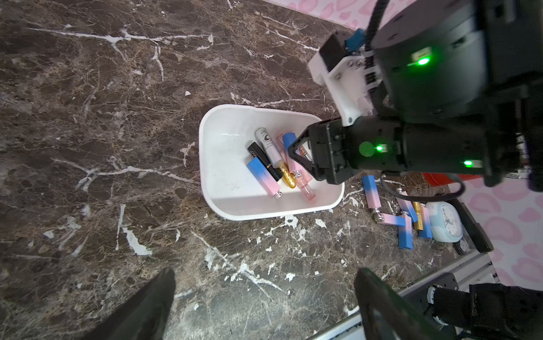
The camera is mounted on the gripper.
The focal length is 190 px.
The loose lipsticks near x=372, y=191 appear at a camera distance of 0.426 meters.
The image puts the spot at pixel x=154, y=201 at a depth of 0.278 meters.
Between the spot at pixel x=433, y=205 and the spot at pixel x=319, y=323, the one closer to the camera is the spot at pixel x=319, y=323.
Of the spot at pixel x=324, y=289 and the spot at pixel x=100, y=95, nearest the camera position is the spot at pixel x=100, y=95.
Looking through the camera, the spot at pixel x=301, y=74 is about 0.474 meters away.
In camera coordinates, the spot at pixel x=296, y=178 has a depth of 0.363 meters.
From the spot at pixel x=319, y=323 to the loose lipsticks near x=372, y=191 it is 0.267 meters.
